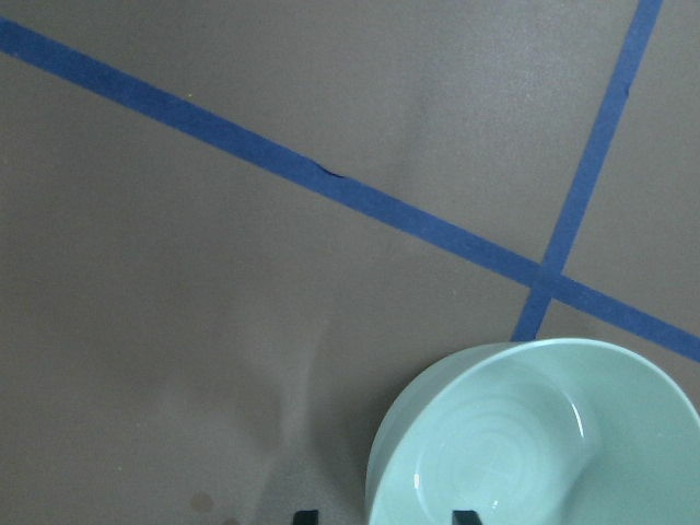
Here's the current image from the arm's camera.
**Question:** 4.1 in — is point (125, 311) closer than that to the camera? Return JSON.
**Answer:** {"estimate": false}

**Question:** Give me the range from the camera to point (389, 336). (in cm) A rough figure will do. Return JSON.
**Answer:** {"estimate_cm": 19}

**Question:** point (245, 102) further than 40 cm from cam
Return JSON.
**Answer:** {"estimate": false}

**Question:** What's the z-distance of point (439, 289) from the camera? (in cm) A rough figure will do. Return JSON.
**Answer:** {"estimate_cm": 19}

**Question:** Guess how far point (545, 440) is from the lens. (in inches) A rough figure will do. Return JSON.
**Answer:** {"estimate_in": 8}

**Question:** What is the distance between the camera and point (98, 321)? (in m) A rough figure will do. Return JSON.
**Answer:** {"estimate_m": 0.17}

